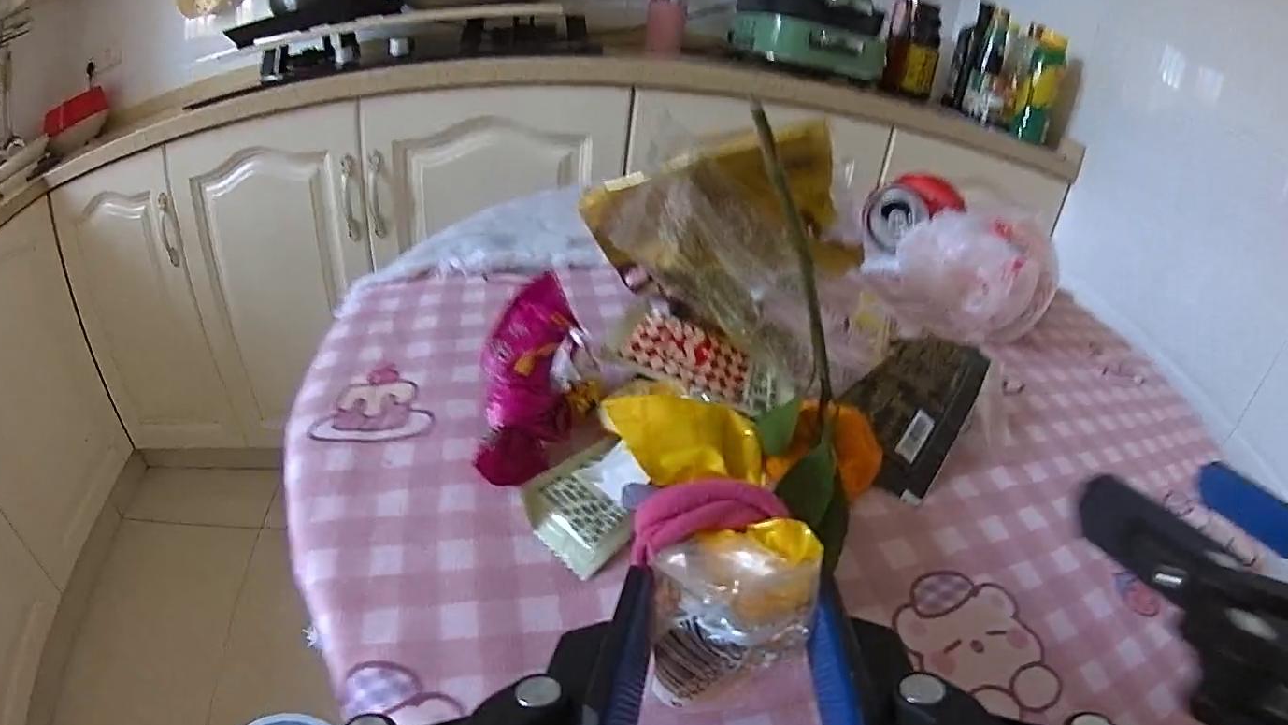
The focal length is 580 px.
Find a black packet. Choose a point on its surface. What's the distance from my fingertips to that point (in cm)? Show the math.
Where the fingertips would meet: pixel (723, 587), depth ≈ 13.1 cm
Black packet: pixel (924, 412), depth ≈ 23.1 cm
Ahead = object depth - fingertip depth = 23.1 - 13.1 = 10.0 cm
Right of the fingertips ≈ 8.4 cm
Down from the fingertips ≈ -4.5 cm
Total distance = √(ahead² + right² + down²) = √(10.0² + 8.4² + (-4.5)²) = 13.8 cm
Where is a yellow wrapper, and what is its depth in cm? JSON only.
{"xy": [681, 431], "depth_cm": 15.7}
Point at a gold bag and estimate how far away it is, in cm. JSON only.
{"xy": [709, 224], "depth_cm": 23.8}
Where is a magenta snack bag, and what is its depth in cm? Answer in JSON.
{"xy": [522, 364], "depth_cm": 19.0}
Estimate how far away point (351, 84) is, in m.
0.569
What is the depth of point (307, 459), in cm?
17.9
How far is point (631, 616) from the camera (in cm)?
10.0
